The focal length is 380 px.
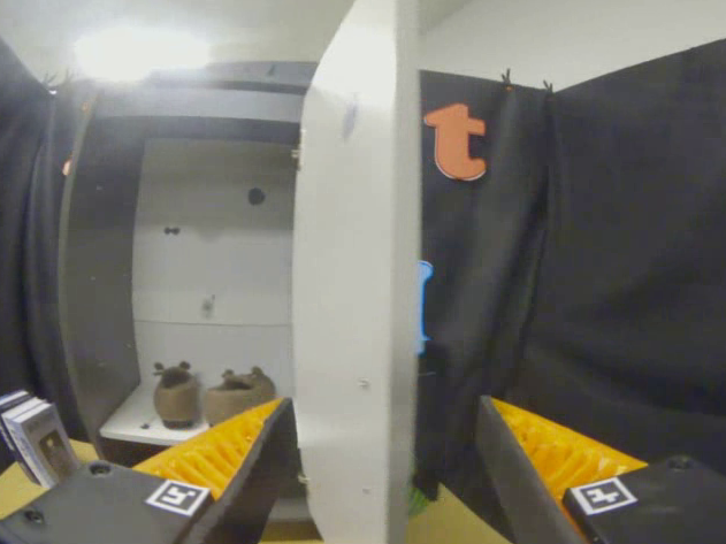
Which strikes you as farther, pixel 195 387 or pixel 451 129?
pixel 451 129

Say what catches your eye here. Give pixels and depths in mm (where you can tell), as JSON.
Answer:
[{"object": "white flat-panel shoe cabinet door", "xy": [356, 285]}, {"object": "open shoe cabinet", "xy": [114, 285], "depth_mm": 586}]

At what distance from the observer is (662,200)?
26.93 inches

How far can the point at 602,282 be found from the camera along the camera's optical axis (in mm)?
838

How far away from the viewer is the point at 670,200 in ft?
2.170

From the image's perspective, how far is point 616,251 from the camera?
80.6cm

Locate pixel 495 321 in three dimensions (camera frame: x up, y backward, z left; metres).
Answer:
(-0.167, -1.031, -0.378)

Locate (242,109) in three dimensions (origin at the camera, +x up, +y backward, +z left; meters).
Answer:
(0.276, -0.501, 0.189)

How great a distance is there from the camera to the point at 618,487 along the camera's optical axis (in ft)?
0.194

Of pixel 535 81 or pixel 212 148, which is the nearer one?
pixel 212 148

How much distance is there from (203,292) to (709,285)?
1096 mm

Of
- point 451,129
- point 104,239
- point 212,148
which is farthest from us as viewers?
point 451,129

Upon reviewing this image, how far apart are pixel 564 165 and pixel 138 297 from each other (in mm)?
1180

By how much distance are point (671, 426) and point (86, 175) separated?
129.4cm

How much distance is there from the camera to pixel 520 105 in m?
1.012

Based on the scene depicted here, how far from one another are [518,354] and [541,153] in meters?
0.717

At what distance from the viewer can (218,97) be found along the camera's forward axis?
1.594ft

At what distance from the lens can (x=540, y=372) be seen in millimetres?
990
